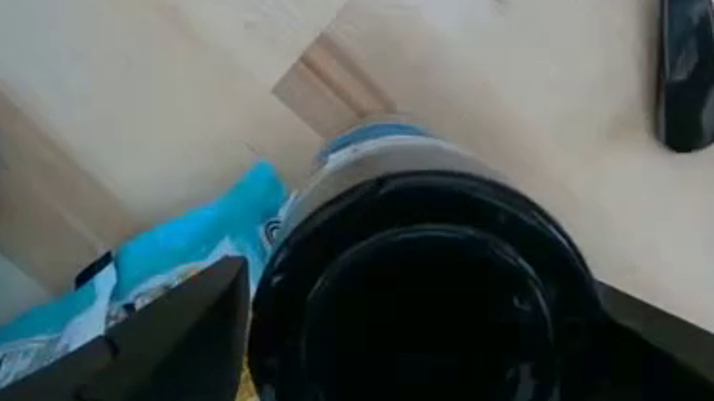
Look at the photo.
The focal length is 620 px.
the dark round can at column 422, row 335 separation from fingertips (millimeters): 32
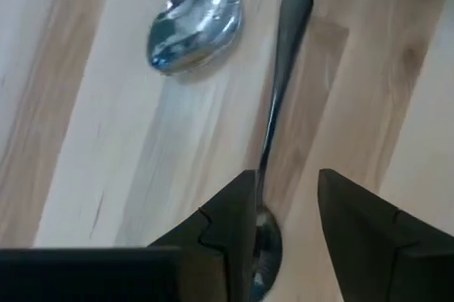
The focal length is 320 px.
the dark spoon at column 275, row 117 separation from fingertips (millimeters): 66
